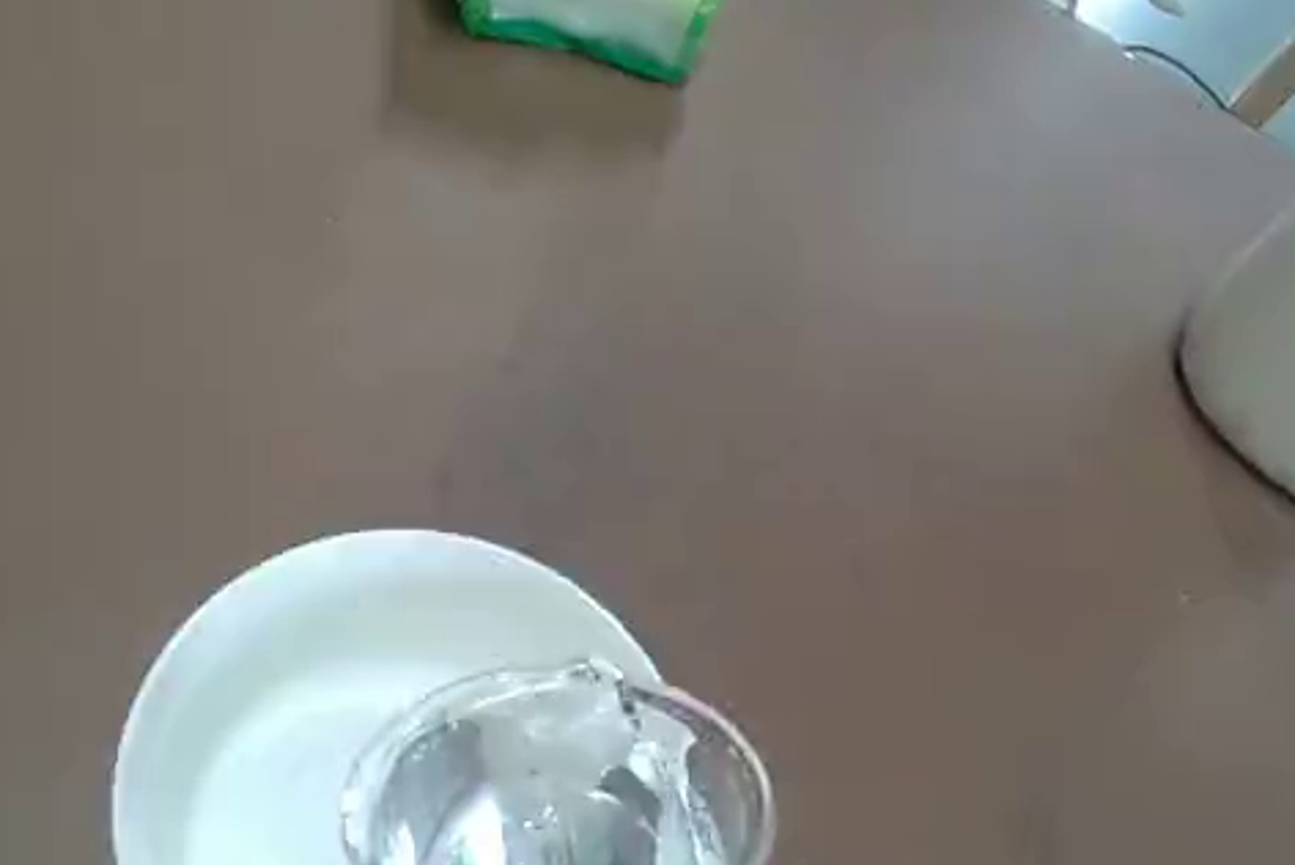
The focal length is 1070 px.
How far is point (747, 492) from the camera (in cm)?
35.2
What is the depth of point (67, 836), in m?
0.230
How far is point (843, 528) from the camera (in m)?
0.361
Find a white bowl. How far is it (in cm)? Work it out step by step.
Position in the image: (253, 715)
Opposite edges: (116, 858), (539, 563)
Size in pixels = sqrt((539 - 116)^2 + (858 - 563)^2) = 516 px
Actual size: about 10.7 cm
Distance = focal length * actual size / size in pixels = 1070 * 10.7 / 516 = 22.2 cm
